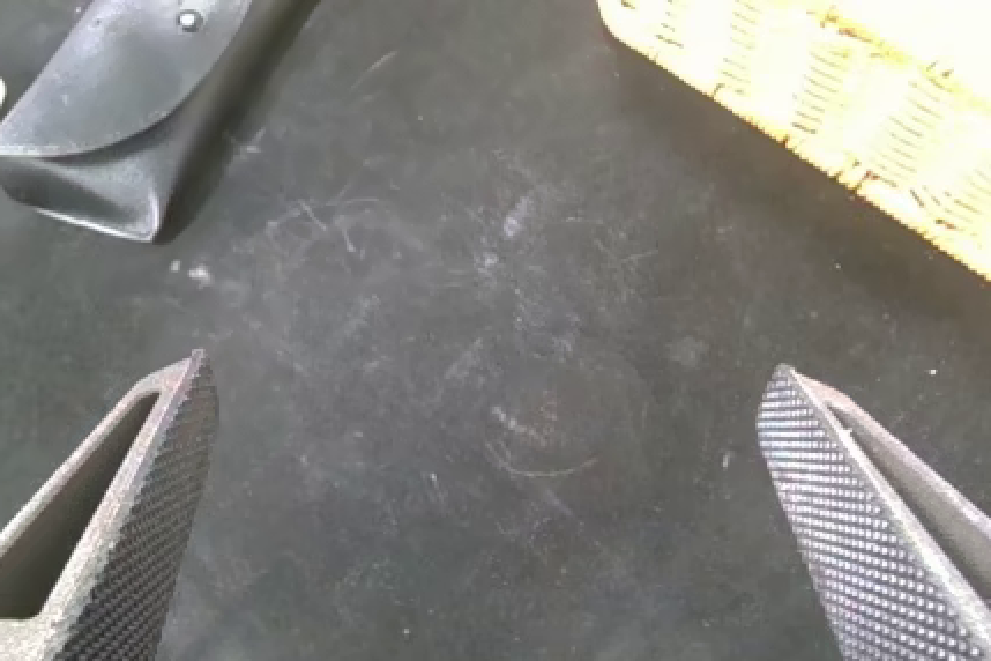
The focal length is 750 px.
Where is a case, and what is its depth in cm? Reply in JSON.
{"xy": [125, 119], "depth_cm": 30.0}
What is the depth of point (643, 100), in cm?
28.9
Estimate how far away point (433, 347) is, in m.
0.28
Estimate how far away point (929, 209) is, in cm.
24.4
